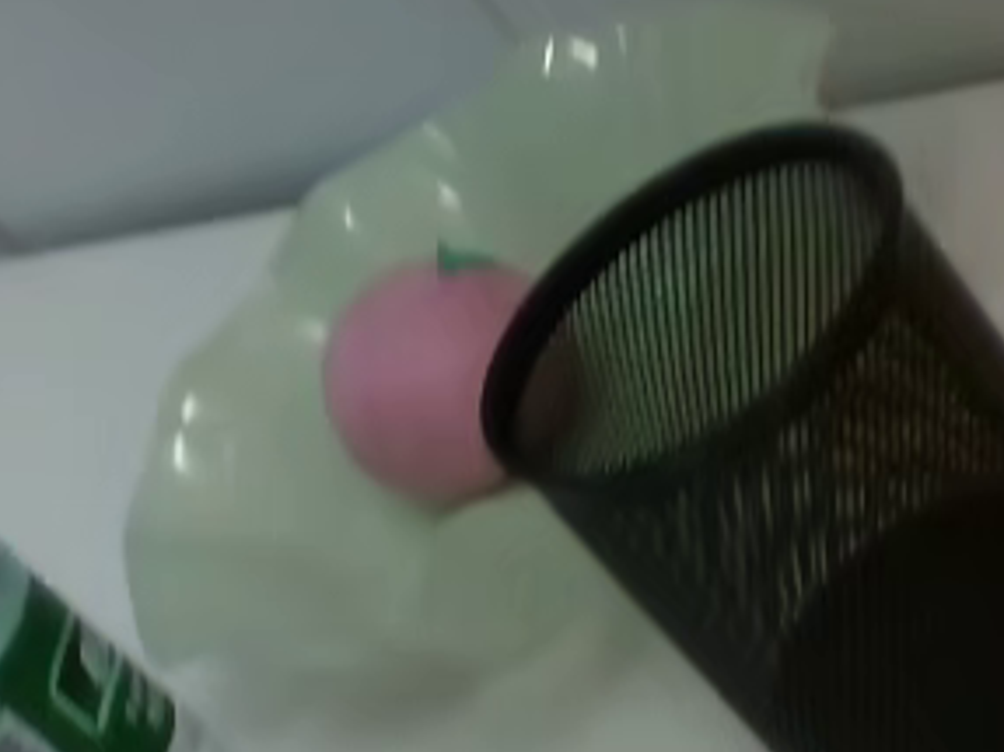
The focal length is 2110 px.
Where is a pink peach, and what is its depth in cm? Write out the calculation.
Pixel: (425, 376)
Opposite edges: (407, 499), (432, 266)
Apparent size = sqrt((432 - 407)^2 + (499 - 266)^2) = 234 px
True size ≈ 6.0 cm
Distance = focal length * true size / apparent size = 2110 * 6.0 / 234 = 54.1 cm
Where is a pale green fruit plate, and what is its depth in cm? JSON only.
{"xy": [316, 526], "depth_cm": 57.1}
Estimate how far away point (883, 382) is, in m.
0.33
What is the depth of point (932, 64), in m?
0.56
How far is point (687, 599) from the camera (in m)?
0.36
